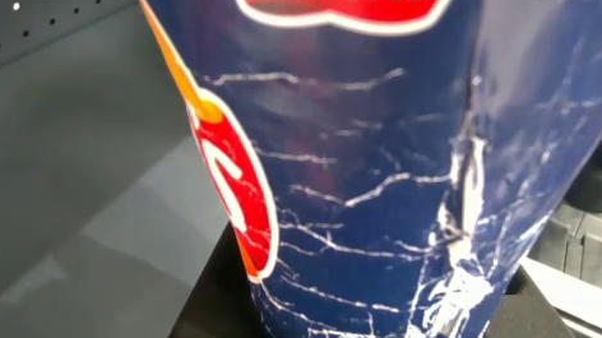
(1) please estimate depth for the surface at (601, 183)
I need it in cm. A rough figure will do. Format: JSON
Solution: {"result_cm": 46}
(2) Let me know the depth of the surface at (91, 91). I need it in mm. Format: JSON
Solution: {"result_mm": 359}
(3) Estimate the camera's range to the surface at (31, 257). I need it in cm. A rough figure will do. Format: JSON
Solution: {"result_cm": 26}
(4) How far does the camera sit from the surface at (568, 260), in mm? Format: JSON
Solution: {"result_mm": 453}
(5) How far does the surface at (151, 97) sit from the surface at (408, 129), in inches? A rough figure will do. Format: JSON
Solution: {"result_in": 14}
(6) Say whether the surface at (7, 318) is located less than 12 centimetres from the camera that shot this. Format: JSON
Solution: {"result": false}
